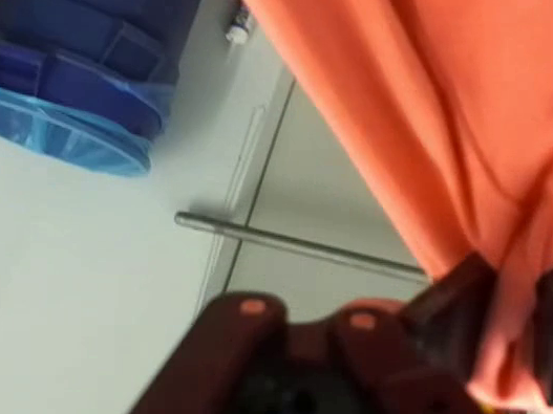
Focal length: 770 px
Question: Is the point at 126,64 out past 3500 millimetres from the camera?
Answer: Nope.

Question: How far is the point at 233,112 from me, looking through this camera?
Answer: 253.0 centimetres.

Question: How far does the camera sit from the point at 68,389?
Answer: 228.5 centimetres.

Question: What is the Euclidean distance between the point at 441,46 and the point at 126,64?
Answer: 207.9 centimetres.

